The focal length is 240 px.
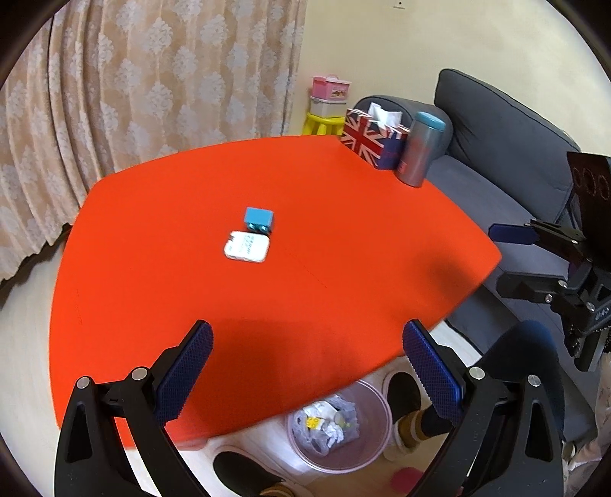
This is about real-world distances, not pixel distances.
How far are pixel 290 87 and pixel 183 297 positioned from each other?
1369mm

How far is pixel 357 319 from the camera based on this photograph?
230 millimetres

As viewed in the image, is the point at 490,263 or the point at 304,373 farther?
the point at 490,263

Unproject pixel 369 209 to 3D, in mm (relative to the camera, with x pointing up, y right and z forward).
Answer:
(79, 98, 365)

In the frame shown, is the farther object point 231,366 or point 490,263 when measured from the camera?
point 490,263

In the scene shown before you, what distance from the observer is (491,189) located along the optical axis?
703 millimetres

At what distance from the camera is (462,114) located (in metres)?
0.728

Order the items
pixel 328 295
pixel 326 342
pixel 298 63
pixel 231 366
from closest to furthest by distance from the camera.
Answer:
pixel 231 366
pixel 326 342
pixel 328 295
pixel 298 63

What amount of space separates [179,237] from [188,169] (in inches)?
7.70

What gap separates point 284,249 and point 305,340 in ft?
0.383

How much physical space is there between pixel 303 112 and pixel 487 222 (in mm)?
1391

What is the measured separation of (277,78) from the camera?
104.8 cm

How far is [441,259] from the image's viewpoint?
0.311m

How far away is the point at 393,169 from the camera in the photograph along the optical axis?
1.602 feet

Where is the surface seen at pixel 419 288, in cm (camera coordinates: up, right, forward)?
(-3.6, 13.8, 26.9)

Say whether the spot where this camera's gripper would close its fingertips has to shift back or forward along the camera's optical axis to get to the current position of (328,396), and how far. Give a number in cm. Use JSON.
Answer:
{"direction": "forward", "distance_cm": 4.8}

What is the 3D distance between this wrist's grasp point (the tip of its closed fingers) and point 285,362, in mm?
86

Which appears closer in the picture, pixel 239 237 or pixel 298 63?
pixel 239 237

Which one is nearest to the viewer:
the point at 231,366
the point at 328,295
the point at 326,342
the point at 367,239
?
the point at 231,366

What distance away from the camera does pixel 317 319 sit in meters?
0.225

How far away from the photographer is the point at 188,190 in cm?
34.2

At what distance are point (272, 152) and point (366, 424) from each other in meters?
0.666

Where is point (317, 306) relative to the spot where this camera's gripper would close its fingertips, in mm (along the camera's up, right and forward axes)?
(-13, 10, 106)

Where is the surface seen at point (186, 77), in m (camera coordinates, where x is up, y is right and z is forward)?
(0.842, -0.563, 0.732)

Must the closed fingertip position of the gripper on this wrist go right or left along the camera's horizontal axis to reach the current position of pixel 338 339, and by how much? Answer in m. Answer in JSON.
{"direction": "right", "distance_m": 0.029}

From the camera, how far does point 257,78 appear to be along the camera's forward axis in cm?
94.6

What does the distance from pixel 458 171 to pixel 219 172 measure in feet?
2.773
